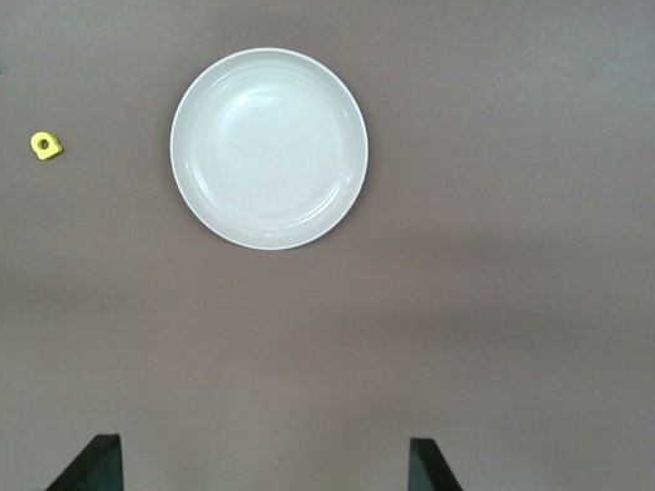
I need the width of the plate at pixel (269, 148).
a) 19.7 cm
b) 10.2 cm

a) 19.7 cm

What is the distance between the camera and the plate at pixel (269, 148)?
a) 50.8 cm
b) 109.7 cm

a) 50.8 cm

